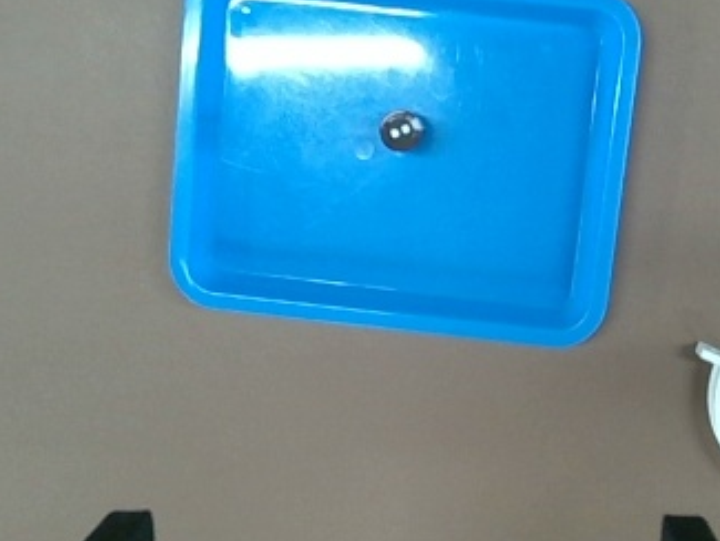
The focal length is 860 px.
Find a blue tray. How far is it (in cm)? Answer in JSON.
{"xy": [317, 207], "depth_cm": 66.9}
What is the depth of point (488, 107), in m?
0.654
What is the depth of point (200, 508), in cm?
70.7
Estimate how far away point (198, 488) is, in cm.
70.4
